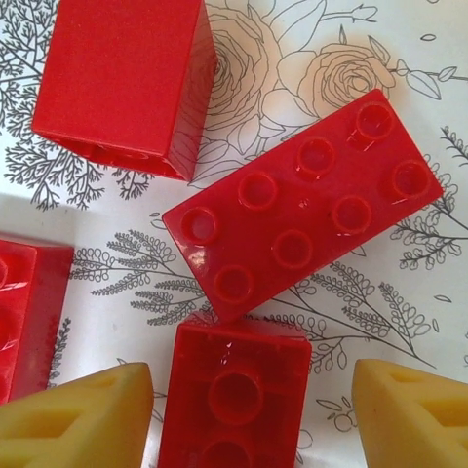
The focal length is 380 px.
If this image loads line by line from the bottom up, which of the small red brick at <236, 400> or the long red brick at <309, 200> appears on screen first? The small red brick.
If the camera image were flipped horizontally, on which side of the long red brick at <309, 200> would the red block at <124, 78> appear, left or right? Right.
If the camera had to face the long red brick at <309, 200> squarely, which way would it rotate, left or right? Right.
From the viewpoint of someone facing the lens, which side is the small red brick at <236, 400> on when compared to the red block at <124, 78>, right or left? Left.
